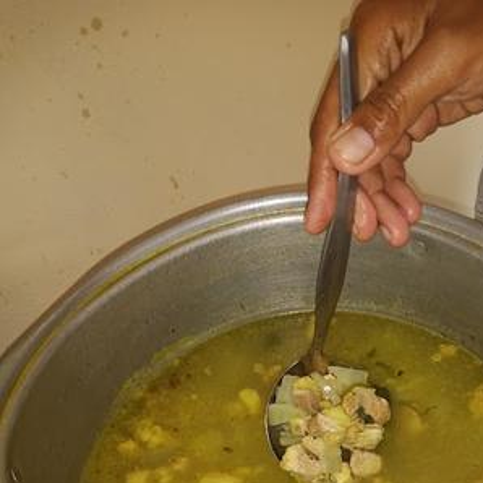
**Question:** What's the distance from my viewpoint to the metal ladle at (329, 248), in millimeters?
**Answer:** 522

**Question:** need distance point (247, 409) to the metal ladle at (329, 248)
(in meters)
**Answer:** 0.087

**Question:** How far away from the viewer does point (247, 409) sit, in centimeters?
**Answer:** 55.8

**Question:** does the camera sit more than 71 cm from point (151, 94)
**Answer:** no

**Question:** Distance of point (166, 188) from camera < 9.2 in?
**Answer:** no

